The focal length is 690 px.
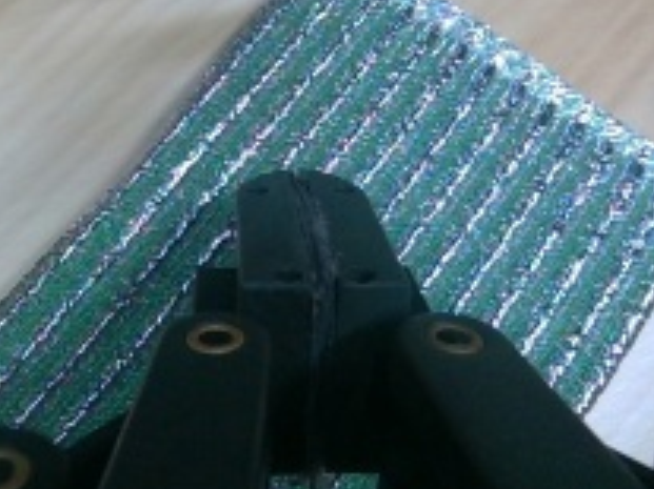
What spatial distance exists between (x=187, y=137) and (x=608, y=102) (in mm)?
88

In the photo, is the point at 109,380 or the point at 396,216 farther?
the point at 396,216

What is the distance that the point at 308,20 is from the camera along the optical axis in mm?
131

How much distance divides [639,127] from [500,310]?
57 mm

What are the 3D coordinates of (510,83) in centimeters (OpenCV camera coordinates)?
(3.3, -3.0, 13.2)

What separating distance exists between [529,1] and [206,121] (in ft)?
0.254

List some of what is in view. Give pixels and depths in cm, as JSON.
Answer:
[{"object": "green scouring cloth", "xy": [447, 130], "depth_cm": 12.6}]

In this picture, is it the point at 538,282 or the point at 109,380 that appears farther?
the point at 538,282

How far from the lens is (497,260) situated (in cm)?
12.0

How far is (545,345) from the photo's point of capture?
12.9 cm

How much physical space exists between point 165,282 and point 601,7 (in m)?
0.114

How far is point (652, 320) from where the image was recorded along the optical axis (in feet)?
0.456

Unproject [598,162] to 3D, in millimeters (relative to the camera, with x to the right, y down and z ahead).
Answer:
(49, -15, 132)

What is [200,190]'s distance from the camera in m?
0.111

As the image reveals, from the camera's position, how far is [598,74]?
15.0cm

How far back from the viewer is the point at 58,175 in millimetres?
122

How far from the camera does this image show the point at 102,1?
0.132 m

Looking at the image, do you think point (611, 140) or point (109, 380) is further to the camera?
point (611, 140)
